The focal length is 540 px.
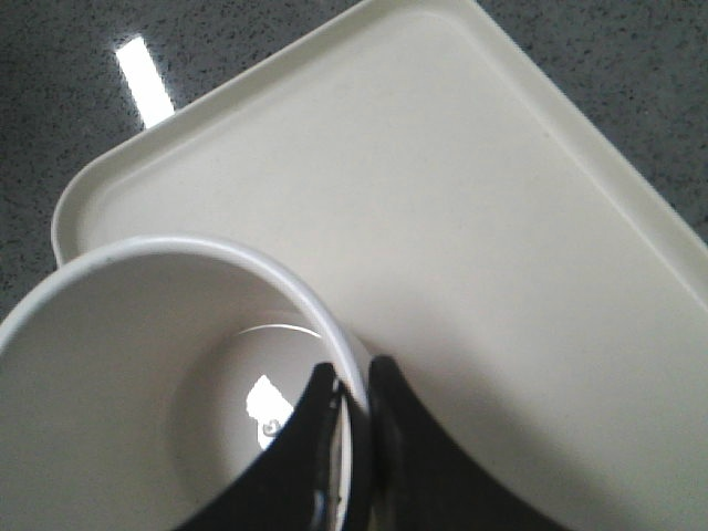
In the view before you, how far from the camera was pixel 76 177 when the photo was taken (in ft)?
0.859

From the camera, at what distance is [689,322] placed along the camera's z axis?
186 millimetres

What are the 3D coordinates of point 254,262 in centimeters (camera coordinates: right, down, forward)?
(-2.1, 0.2, 12.2)

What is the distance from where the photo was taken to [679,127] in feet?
0.712

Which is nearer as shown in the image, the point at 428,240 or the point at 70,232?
the point at 428,240

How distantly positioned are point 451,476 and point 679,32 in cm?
23.9

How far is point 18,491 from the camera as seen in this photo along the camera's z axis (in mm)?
126

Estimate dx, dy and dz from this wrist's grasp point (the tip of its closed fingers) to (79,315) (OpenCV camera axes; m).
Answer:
(-0.069, -0.017, 0.018)

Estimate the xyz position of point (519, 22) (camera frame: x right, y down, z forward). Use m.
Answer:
(0.078, -0.107, 0.255)

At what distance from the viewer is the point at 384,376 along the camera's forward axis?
104 millimetres

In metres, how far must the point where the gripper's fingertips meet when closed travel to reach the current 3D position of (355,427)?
0.020

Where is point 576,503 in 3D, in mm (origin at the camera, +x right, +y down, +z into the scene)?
(72, 80, 176)

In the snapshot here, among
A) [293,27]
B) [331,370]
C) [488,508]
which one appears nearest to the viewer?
[488,508]

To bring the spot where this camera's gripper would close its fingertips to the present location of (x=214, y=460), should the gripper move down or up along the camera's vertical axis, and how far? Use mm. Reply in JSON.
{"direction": "down", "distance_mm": 36}

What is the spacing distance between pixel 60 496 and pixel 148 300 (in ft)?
0.171

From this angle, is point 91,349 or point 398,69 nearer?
point 91,349

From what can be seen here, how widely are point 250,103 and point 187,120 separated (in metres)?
0.032

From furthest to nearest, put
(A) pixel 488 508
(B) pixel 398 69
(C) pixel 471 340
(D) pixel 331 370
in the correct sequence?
1. (B) pixel 398 69
2. (C) pixel 471 340
3. (D) pixel 331 370
4. (A) pixel 488 508

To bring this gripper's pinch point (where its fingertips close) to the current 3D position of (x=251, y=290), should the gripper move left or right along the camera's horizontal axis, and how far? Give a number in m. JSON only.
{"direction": "left", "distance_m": 0.031}

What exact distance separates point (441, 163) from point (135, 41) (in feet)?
0.651

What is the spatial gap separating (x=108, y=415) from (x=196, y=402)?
0.032 metres

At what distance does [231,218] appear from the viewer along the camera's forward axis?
249 millimetres

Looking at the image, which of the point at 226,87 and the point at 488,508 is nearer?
the point at 488,508

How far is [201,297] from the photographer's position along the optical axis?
0.155 m

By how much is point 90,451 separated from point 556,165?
0.191 m

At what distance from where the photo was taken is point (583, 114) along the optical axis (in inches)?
9.02

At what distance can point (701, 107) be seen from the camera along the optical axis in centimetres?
21.8
